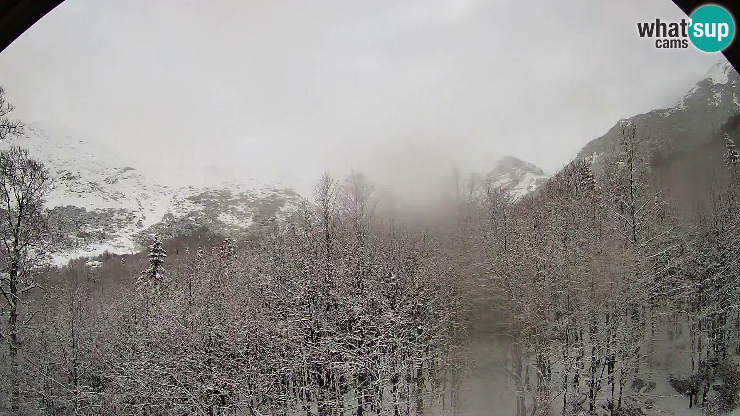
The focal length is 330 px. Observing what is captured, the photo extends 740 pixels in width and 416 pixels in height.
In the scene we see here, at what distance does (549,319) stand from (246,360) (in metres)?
15.6

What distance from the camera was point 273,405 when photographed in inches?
564

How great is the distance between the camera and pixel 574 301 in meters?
16.6

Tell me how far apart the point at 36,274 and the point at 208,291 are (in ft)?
21.5

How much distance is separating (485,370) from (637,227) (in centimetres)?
1248

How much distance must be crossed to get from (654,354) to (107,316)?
3290 cm

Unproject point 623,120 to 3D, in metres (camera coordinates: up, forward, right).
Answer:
(4.78, 18.11, 13.87)

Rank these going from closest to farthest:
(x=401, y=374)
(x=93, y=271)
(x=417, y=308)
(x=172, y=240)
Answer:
1. (x=401, y=374)
2. (x=417, y=308)
3. (x=93, y=271)
4. (x=172, y=240)

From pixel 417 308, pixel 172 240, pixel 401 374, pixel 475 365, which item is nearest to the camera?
pixel 401 374

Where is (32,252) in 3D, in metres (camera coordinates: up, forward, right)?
(-1.61, 11.83, -12.08)

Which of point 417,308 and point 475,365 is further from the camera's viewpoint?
point 475,365

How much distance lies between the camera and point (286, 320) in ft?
53.9

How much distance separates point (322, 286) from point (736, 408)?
1926 cm

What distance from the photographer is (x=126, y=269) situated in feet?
147

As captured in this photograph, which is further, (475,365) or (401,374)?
(475,365)

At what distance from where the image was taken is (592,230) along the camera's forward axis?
56.2 feet

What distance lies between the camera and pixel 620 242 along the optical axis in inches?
632

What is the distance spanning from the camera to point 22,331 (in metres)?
12.2

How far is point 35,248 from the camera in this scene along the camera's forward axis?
39.0 feet

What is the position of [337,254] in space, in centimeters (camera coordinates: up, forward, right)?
(-248, 1750, -175)

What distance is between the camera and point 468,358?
21.9 m

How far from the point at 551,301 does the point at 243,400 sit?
630 inches

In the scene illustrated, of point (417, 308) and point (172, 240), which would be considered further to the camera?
point (172, 240)
